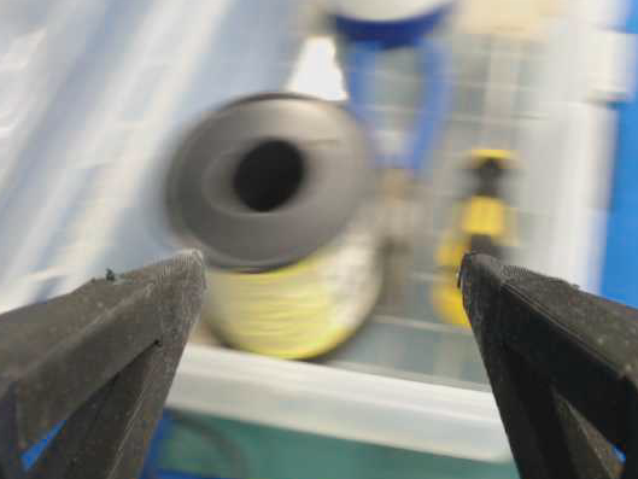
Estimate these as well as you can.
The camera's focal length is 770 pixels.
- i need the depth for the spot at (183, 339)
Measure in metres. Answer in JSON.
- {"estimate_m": 0.156}
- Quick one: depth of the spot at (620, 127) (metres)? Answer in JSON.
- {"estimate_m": 0.389}
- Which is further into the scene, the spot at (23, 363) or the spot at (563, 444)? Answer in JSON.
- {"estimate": "spot at (563, 444)"}
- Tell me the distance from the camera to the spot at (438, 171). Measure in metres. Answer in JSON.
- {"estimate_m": 0.378}
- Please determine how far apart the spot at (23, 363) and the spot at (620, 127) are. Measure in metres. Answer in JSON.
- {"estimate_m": 0.357}
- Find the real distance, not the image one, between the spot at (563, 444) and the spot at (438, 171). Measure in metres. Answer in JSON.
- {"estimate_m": 0.261}
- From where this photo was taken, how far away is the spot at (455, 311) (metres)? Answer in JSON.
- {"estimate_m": 0.315}
